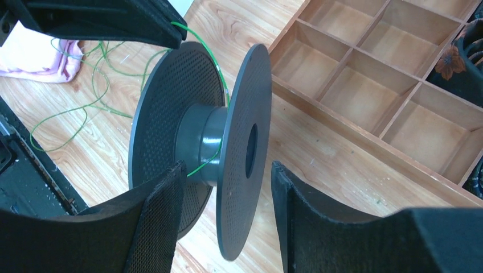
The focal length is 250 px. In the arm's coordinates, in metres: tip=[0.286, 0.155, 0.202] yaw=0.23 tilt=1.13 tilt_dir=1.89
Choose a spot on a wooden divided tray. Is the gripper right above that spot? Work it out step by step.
Wooden divided tray: at (357, 48)
Going straight down, the gripper lands at: (231, 168)
Error right in the picture ~ 0.126 m
Error up in the picture ~ 0.160 m
Picture right, in the arm's axes = (cos(yaw), sin(yaw)) = (cos(0.23), sin(0.23)) = (0.974, 0.228)
Picture up, in the arm's axes = (-sin(yaw), cos(yaw)) = (-0.228, 0.974)
Move = error right * picture right + error up * picture up = 0.126 * (0.974, 0.228) + 0.160 * (-0.228, 0.974) = (0.086, 0.185) m
New position = tip + move = (0.286, 0.155) + (0.086, 0.185) = (0.372, 0.340) m
Length of the move = sqrt(0.086**2 + 0.185**2) = 0.204 m
Lined up (within 0.02 m)? 0.204 >= 0.02, so no
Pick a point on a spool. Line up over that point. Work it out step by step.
Spool: at (185, 120)
Going straight down, the gripper lands at: (231, 168)
Error right in the picture ~ -0.048 m
Error up in the picture ~ 0.045 m
Picture right, in the arm's axes = (cos(yaw), sin(yaw)) = (cos(0.23), sin(0.23)) = (0.974, 0.228)
Picture up, in the arm's axes = (-sin(yaw), cos(yaw)) = (-0.228, 0.974)
Move = error right * picture right + error up * picture up = -0.048 * (0.974, 0.228) + 0.045 * (-0.228, 0.974) = (-0.057, 0.033) m
New position = tip + move = (0.286, 0.155) + (-0.057, 0.033) = (0.229, 0.188) m
Length of the move = sqrt((-0.057)**2 + 0.033**2) = 0.066 m
Lined up to begin with (within 0.02 m)? 0.066 >= 0.02, so no
